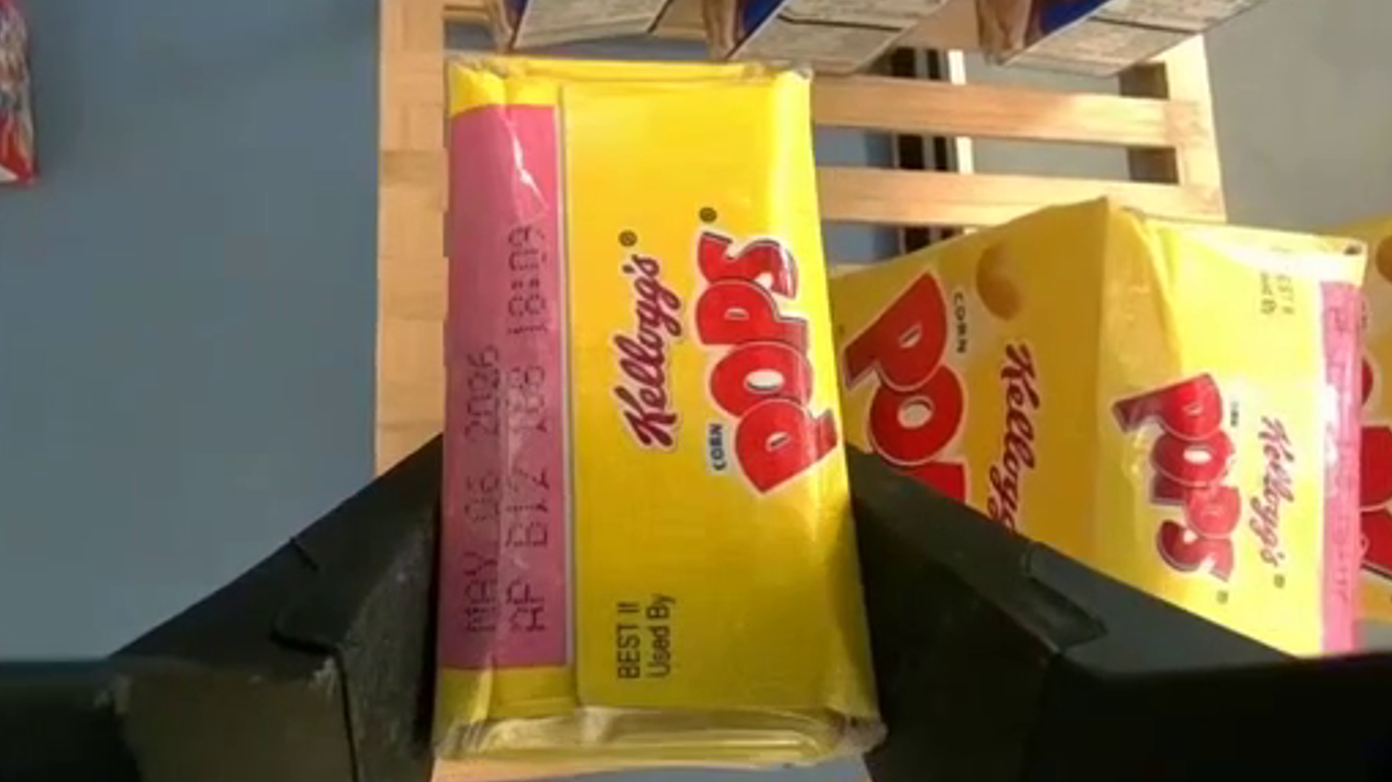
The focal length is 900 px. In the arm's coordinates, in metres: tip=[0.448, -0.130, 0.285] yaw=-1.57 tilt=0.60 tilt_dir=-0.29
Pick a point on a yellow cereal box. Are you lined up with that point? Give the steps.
Yellow cereal box: pixel (657, 616)
Spot straight below the gripper: (655, 480)
Gap right in the picture ≈ -0.008 m
Gap up in the picture ≈ -0.013 m
Picture right, in the arm's axes = (cos(yaw), sin(yaw)) = (cos(-1.57), sin(-1.57)) = (0.001, -1.000)
Picture up, in the arm's axes = (-sin(yaw), cos(yaw)) = (1.000, 0.001)
Move = gap right × picture right + gap up × picture up = -0.008 × (0.001, -1.000) + (-0.013) × (1.000, 0.001) = (-0.013, 0.008) m
New position = tip + move = (0.448, -0.130) + (-0.013, 0.008) = (0.435, -0.122) m
Distance to move = √((-0.013)² + 0.008²) = 0.015 m
Lined up (within 0.02 m)? 0.015 < 0.02, so yes
